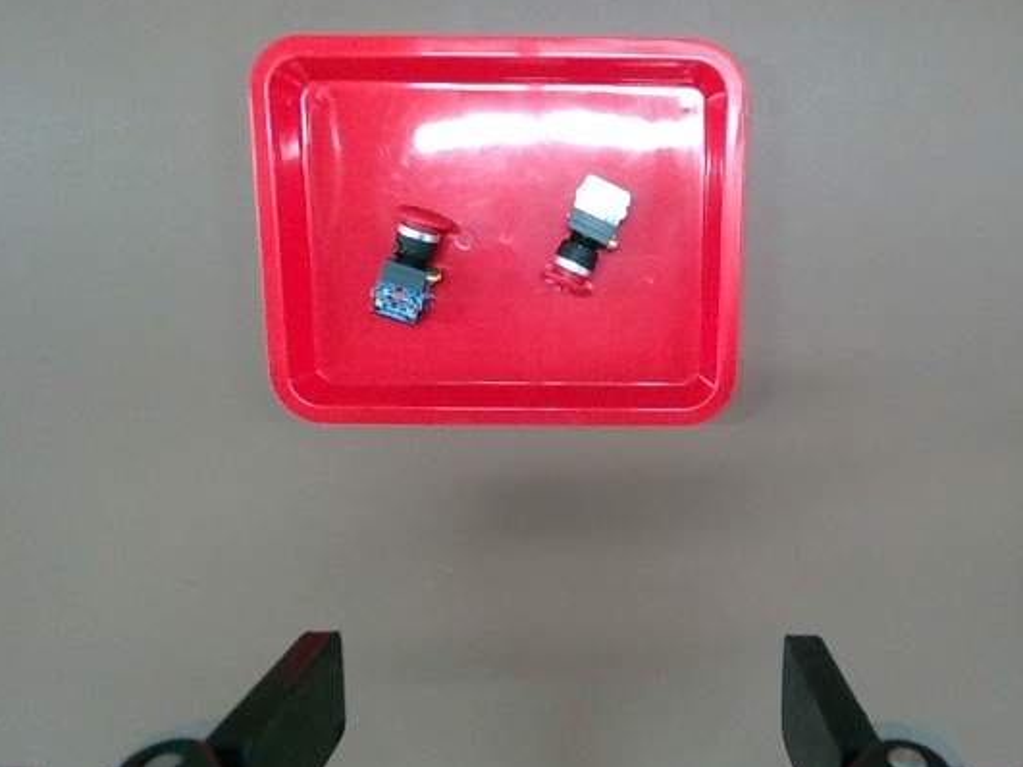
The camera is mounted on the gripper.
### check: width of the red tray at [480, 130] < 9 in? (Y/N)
N

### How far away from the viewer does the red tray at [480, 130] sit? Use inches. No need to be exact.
~21 in

